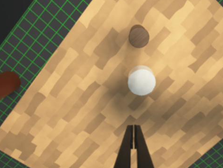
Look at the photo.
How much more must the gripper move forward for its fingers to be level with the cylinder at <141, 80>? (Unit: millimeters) about 167 mm
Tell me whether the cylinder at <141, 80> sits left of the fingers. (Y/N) N
